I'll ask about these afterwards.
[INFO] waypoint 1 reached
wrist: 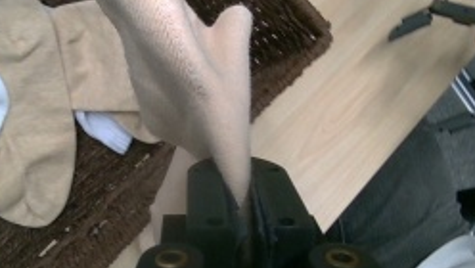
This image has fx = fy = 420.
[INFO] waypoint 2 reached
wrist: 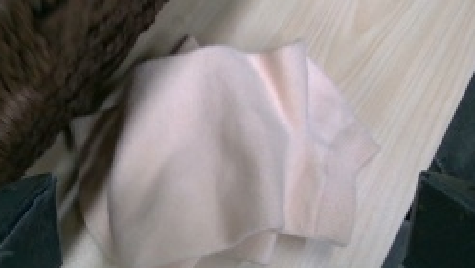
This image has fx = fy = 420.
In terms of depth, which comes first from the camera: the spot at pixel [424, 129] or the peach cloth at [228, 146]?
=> peach cloth at [228, 146]
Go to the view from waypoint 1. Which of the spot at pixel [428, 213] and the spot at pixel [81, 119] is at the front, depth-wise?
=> spot at pixel [81, 119]
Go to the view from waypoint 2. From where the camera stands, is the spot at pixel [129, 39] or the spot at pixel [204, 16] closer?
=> spot at pixel [129, 39]
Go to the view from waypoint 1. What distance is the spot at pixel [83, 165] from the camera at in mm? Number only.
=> 309
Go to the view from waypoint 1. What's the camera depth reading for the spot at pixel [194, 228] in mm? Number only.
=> 76
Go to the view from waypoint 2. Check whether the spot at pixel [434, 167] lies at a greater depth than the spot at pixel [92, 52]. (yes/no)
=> yes
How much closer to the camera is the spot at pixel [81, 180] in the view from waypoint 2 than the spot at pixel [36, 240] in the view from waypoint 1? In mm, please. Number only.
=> 121
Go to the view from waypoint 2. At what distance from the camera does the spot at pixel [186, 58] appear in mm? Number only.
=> 167
